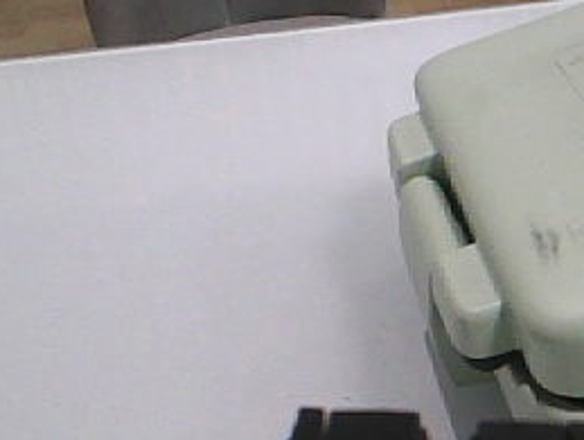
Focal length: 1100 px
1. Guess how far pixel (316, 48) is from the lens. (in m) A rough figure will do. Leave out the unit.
0.88
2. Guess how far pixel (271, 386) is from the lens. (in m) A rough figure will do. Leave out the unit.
0.53
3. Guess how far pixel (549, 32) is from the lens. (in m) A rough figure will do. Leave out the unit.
0.55
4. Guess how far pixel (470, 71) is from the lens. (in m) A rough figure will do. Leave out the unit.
0.55
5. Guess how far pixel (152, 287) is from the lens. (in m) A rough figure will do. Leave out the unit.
0.61
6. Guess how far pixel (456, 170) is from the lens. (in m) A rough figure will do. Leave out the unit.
0.49
